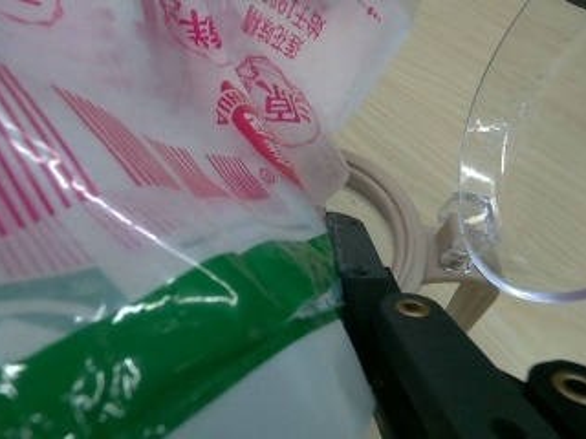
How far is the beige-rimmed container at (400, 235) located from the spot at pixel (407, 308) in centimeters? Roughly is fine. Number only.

5

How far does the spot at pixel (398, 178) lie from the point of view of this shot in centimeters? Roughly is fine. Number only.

26

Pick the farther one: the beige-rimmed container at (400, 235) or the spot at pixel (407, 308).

beige-rimmed container at (400, 235)

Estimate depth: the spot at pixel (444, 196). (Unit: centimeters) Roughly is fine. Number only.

26

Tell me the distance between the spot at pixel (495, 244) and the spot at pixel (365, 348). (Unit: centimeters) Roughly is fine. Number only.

6

